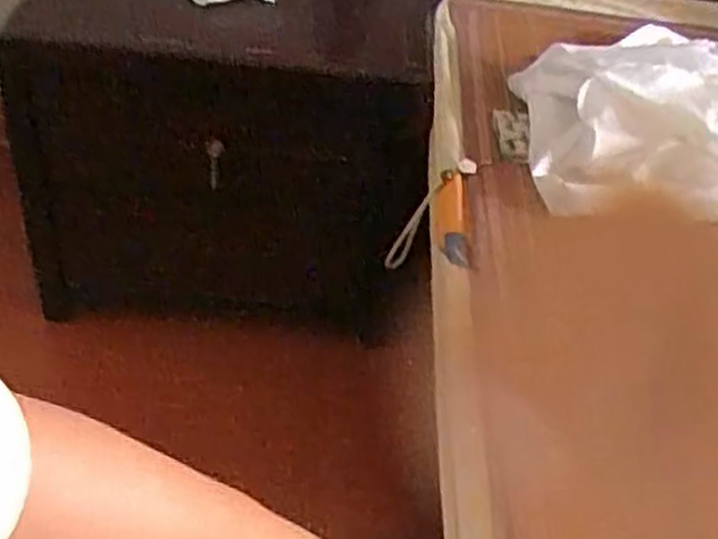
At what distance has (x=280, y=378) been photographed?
1196 mm

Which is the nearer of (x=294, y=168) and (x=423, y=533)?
(x=294, y=168)

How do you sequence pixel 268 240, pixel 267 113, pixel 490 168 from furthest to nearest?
pixel 268 240, pixel 267 113, pixel 490 168

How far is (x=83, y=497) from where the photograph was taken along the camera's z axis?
1.187ft

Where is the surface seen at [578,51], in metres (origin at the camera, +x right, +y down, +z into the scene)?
(0.251, -0.249, 0.982)

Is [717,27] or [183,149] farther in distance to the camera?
[717,27]

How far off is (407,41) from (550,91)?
19.0 centimetres

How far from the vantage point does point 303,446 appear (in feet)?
3.940

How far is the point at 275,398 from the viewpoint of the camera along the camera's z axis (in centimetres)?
120.5

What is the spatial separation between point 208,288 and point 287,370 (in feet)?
0.514

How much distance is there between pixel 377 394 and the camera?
1139mm

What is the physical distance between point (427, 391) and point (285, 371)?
205mm

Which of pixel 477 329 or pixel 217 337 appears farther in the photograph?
pixel 217 337

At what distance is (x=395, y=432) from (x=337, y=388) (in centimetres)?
9.8

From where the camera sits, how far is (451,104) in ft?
3.145

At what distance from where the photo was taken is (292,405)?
1.199 metres

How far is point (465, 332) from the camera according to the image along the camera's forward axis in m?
0.744

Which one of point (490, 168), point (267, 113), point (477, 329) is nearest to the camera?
point (477, 329)

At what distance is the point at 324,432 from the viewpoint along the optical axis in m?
1.193

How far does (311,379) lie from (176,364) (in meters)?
0.220

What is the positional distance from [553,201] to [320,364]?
43.3 centimetres

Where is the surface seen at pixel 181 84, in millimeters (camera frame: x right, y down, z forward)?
(-211, -219, 1018)

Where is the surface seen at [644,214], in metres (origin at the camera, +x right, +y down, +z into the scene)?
(0.286, -0.055, 0.865)
